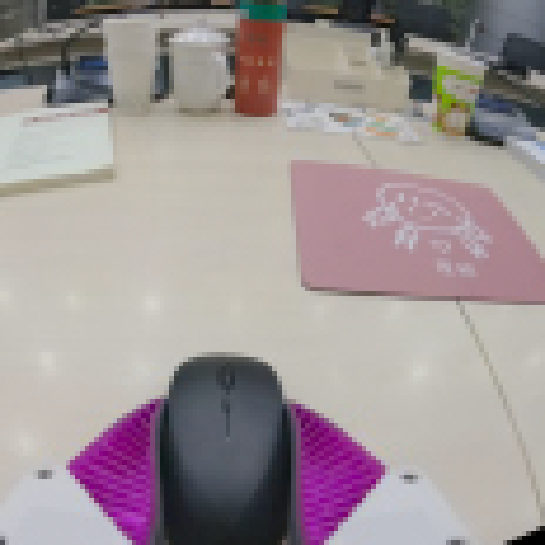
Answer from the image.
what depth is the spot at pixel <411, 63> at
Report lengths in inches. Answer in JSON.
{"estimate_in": 63.8}
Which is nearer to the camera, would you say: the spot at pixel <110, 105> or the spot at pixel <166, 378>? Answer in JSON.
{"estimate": "spot at pixel <166, 378>"}
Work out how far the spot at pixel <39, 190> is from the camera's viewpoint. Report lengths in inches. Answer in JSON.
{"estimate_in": 14.1}
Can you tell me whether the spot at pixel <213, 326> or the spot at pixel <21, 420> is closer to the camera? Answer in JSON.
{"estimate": "spot at pixel <21, 420>"}
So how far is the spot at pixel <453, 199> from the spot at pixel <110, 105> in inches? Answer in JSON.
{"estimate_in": 19.8}
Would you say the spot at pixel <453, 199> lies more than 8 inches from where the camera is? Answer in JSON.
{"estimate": true}
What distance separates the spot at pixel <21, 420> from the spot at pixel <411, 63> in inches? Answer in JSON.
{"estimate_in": 76.0}
